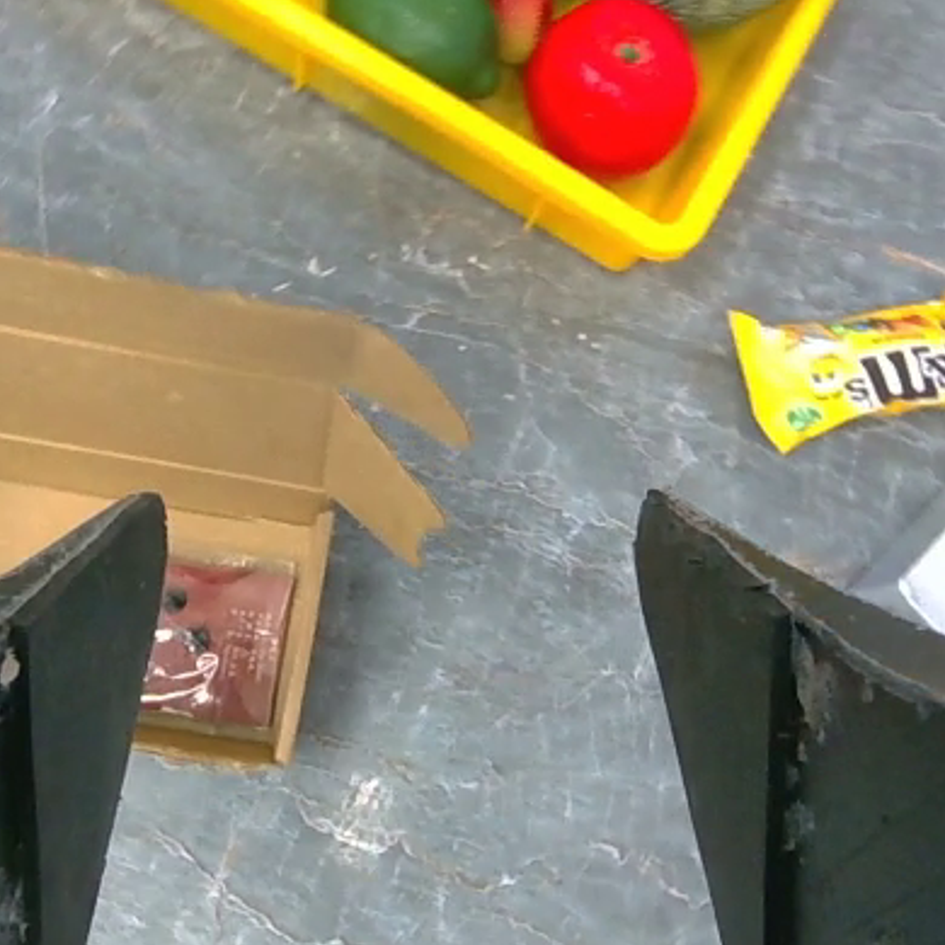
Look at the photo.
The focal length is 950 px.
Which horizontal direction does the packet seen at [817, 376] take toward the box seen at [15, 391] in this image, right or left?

left

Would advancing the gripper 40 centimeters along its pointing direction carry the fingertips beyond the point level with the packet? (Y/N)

Y.

